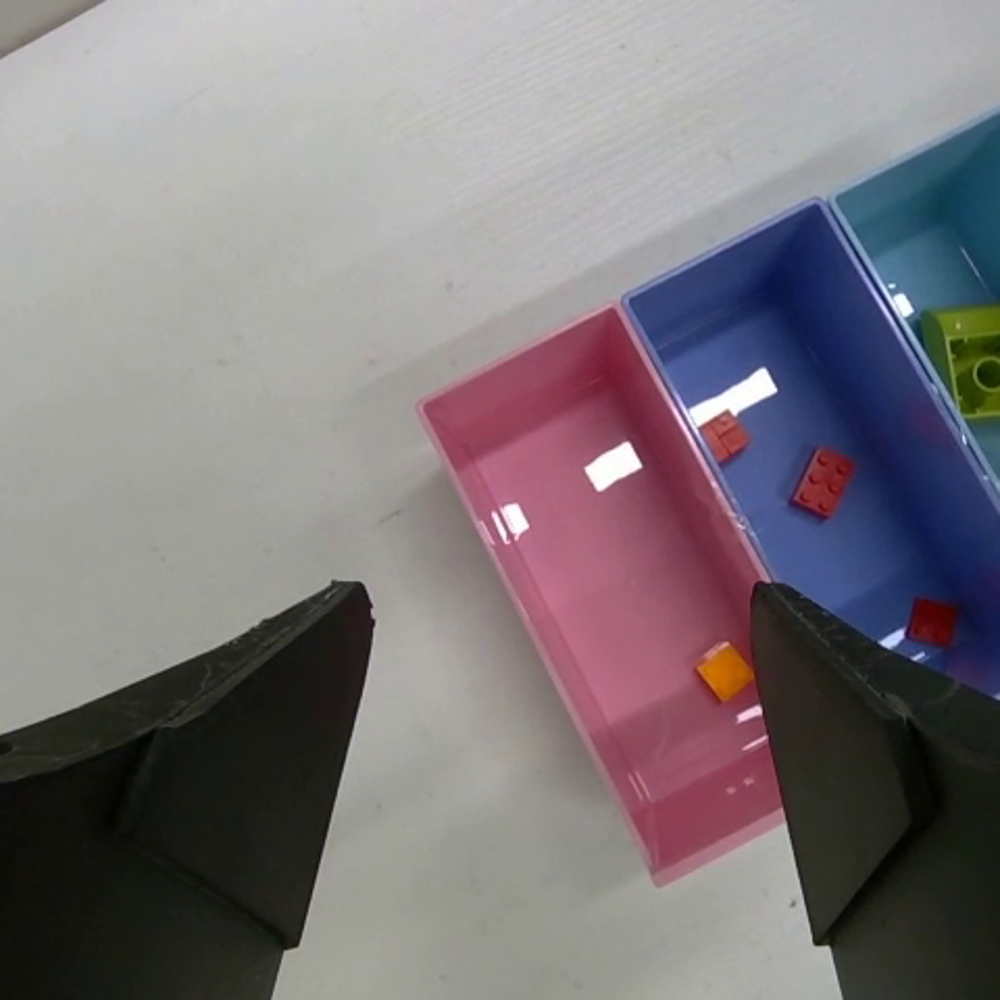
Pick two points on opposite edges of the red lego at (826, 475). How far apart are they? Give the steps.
Real size ≈ 2.4 cm
Opposite edges: (810, 509), (838, 453)
Size in pixels = √((838 - 810)² + (509 - 453)²) = 63 px
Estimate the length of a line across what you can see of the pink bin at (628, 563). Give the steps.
Real size ≈ 16.5 cm
Opposite edges: (521, 352), (762, 830)
Size in pixels = √((762 - 521)² + (830 - 352)²) = 535 px
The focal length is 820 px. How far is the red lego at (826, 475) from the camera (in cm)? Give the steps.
Distance from the camera = focal length · real size / size in pixels = 820 · 2.4 / 63 = 31.2 cm
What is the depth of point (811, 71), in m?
0.341
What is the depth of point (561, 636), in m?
0.315
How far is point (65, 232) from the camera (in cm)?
34.9
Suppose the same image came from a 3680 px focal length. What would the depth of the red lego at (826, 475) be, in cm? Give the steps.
Distance from the camera = focal length · real size / size in pixels = 3680 · 2.4 / 63 = 140.2 cm
